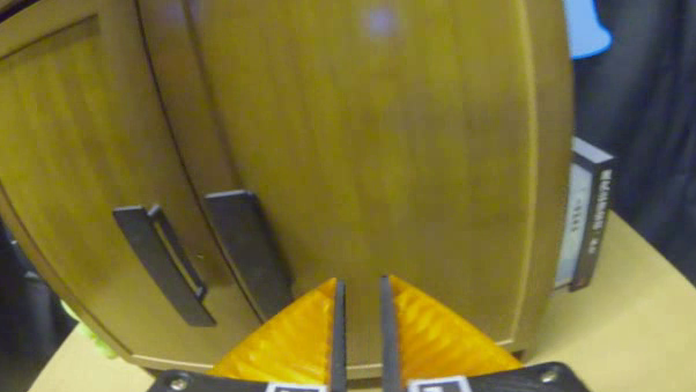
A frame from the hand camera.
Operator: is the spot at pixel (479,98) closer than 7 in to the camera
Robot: No.
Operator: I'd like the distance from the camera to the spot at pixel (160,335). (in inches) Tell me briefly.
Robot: Maybe 15.6 in.
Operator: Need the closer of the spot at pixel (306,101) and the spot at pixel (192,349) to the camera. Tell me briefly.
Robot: That's the spot at pixel (306,101).
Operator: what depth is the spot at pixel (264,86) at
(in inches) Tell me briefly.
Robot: Close to 9.0 in.
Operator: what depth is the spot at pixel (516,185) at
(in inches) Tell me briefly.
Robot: Maybe 10.9 in.
